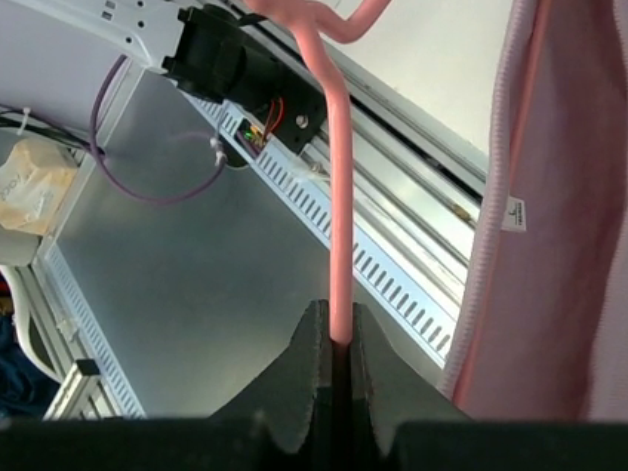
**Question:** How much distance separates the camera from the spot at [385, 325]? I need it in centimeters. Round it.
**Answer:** 54 cm

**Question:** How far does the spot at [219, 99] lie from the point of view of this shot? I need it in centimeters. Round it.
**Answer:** 62 cm

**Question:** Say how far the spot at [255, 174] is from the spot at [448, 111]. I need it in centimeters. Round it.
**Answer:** 25 cm

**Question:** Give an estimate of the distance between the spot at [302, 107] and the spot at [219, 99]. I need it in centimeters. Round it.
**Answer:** 9 cm

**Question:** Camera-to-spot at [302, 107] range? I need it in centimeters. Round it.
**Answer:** 64 cm

